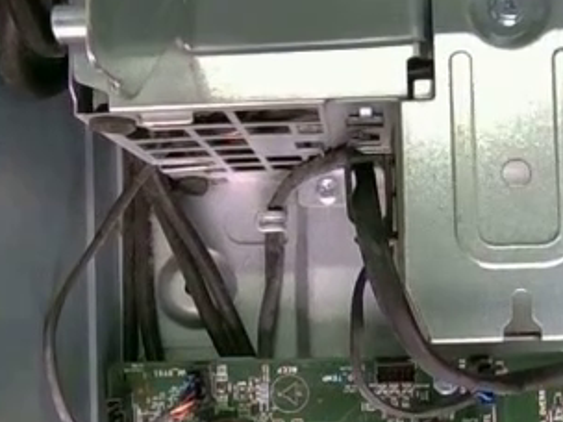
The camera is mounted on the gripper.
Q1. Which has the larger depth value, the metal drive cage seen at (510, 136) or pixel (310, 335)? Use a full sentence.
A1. Of the two, the metal drive cage seen at (510, 136) and pixel (310, 335), the farther is pixel (310, 335).

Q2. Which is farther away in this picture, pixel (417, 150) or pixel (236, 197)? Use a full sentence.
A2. Between pixel (417, 150) and pixel (236, 197), the greater distance from the camera belongs to pixel (236, 197).

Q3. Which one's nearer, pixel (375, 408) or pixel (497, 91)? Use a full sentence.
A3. In the depth comparison of pixel (375, 408) and pixel (497, 91), the closer one is pixel (497, 91).

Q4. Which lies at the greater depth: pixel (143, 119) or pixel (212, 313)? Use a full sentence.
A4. Measured from the camera, the farther of pixel (143, 119) and pixel (212, 313) is pixel (212, 313).

